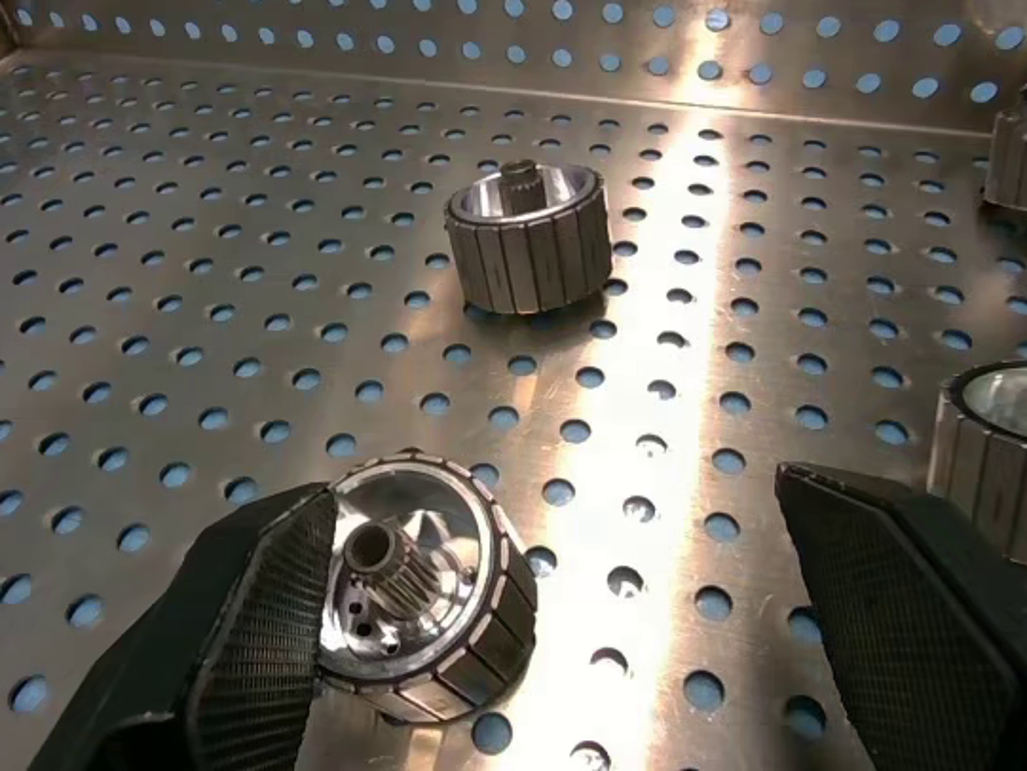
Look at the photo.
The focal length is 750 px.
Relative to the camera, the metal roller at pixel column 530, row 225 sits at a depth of 16.4 cm.
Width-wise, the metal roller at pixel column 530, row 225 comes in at 3.6 cm.
